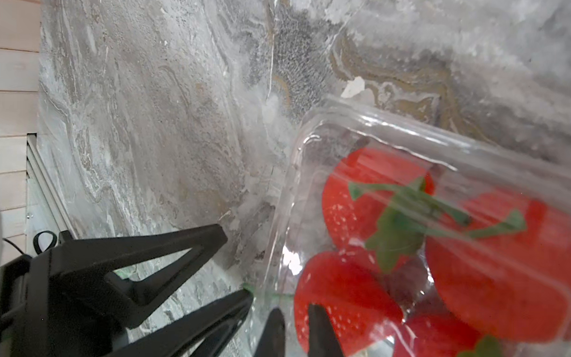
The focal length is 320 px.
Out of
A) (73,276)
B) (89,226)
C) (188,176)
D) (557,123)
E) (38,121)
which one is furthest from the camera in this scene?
(38,121)

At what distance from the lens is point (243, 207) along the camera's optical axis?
19.6 cm

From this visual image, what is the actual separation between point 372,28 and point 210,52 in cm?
11.1

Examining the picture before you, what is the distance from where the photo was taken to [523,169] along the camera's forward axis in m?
0.10

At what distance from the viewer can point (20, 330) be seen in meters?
0.12

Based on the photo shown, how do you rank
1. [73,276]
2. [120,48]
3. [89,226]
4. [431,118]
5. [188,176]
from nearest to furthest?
1. [431,118]
2. [73,276]
3. [188,176]
4. [120,48]
5. [89,226]

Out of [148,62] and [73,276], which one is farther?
[148,62]

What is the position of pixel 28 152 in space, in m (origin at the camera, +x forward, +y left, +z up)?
(0.568, 0.445, 0.045)

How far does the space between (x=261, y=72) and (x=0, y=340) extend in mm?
148

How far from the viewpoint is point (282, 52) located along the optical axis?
0.16 m

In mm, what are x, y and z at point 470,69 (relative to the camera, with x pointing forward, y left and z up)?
(103, -64, 35)

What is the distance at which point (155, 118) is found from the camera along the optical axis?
0.832 ft

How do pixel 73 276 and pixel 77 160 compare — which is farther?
pixel 77 160

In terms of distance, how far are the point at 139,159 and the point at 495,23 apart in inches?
10.64

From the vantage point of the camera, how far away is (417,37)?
112mm

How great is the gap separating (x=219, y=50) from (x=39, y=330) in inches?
5.81

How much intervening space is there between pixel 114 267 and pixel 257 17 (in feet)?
0.44

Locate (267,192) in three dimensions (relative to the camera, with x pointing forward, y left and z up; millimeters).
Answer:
(180, 10, -7)

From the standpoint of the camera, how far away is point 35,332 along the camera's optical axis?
0.12 m

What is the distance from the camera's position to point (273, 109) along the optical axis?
0.548 feet

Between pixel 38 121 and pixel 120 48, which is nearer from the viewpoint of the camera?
pixel 120 48

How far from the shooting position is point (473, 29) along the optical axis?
10.0 centimetres

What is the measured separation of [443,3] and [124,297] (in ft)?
0.61
